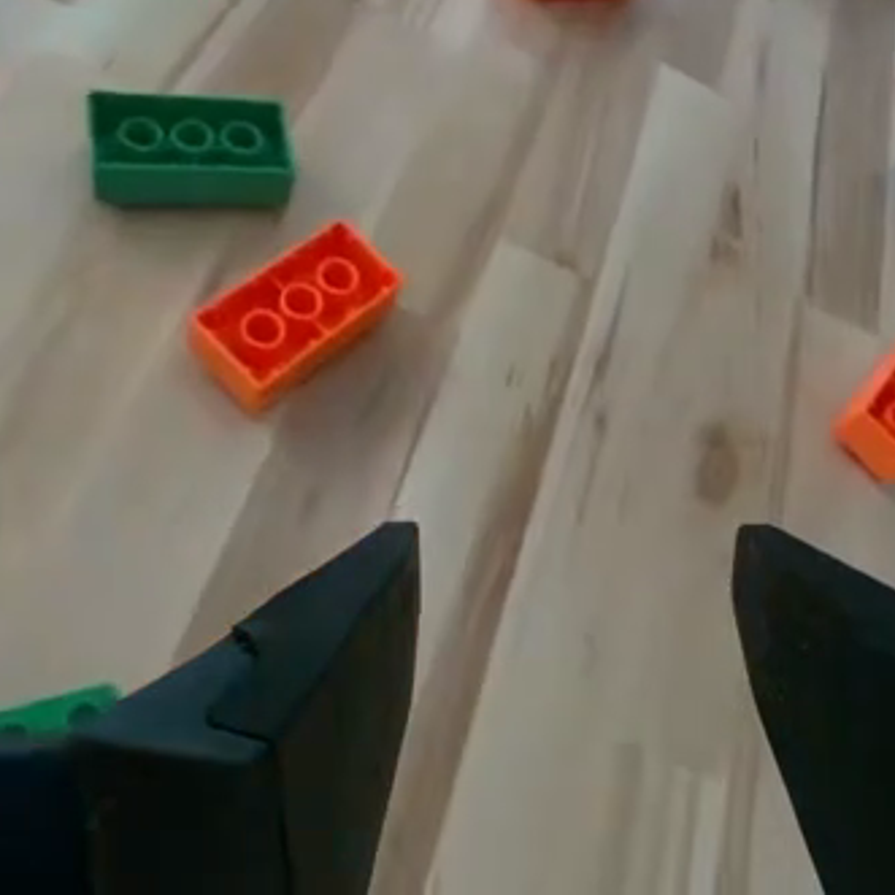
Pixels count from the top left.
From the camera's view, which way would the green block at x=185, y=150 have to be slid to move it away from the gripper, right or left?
Left
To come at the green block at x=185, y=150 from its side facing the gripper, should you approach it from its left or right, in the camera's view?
Right
